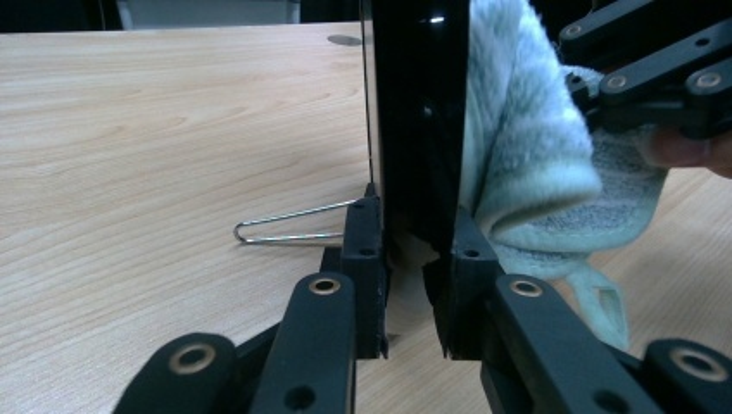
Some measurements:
Which sits in front relative to the camera, the surface at 294,18 or the surface at 296,307?

the surface at 296,307

For the log: distance between the surface at 294,18 and the surface at 163,138?

164 cm

Compared with the surface at 195,159, is the surface at 216,264 closer to the camera? Return a boolean.

true

Out of the surface at 263,363 and the surface at 163,138, which one is the farther away?

the surface at 163,138

